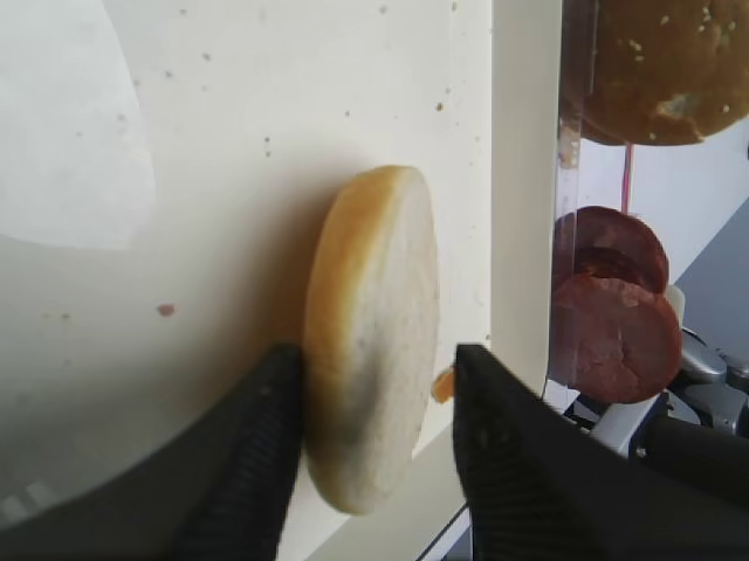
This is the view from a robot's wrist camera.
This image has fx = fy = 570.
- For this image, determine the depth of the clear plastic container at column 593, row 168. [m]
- 0.339 meters.
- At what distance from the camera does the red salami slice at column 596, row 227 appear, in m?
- 0.280 meters.
